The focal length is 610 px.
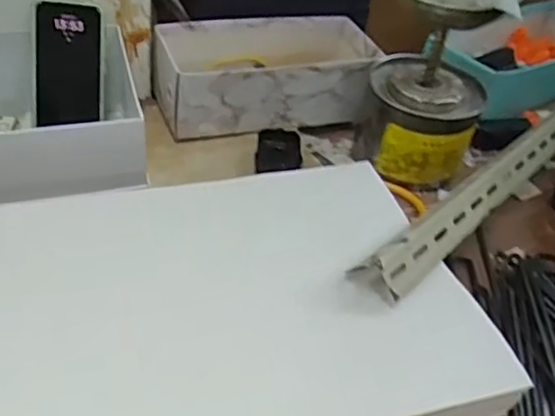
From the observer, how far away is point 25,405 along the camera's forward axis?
1.523ft

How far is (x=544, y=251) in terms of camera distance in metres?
0.734

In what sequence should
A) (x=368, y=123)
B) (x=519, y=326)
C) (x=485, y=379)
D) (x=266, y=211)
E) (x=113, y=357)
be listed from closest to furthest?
(x=485, y=379) < (x=113, y=357) < (x=266, y=211) < (x=519, y=326) < (x=368, y=123)

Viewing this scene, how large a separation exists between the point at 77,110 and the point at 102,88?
38mm

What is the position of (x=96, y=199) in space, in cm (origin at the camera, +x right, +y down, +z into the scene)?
(-15.9, -0.8, 52.9)

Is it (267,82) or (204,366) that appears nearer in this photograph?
(204,366)

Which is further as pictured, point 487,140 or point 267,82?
point 487,140

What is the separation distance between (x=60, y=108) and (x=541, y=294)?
1.833 feet

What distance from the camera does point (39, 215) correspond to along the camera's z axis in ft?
1.673

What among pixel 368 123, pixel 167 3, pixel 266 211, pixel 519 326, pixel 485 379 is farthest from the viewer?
pixel 167 3

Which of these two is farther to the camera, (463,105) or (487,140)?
(487,140)

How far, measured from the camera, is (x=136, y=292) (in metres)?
0.522

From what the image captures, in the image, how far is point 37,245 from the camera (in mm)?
505

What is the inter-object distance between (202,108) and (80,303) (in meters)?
0.300

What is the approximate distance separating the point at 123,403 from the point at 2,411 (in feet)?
0.304

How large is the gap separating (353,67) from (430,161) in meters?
0.149

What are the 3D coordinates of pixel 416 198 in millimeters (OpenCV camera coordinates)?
(162, -11, 735)

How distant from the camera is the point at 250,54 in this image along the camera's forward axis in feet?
2.738

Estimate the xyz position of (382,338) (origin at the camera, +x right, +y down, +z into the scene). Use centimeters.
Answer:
(7.9, 9.9, 46.8)

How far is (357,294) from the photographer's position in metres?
0.495

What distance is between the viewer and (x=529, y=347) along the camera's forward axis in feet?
1.979

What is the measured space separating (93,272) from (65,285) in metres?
0.026

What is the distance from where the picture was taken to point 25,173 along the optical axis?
679 millimetres
